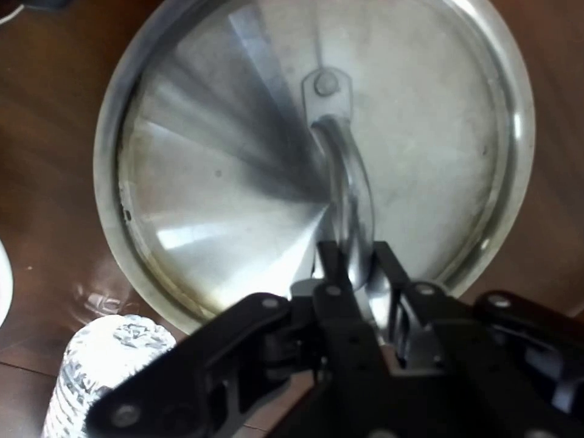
In this photo, of the lid at 222,182 and the spot at 508,379, the one closer to the camera is the spot at 508,379.
In this photo, of the spot at 339,391 and the spot at 166,277, the one closer to the camera is the spot at 339,391.
From the spot at 252,177 to the lid at 222,182 it is 1.3 cm.
The photo places the arched metal handle at 348,177 at a depth of 16.5 cm.
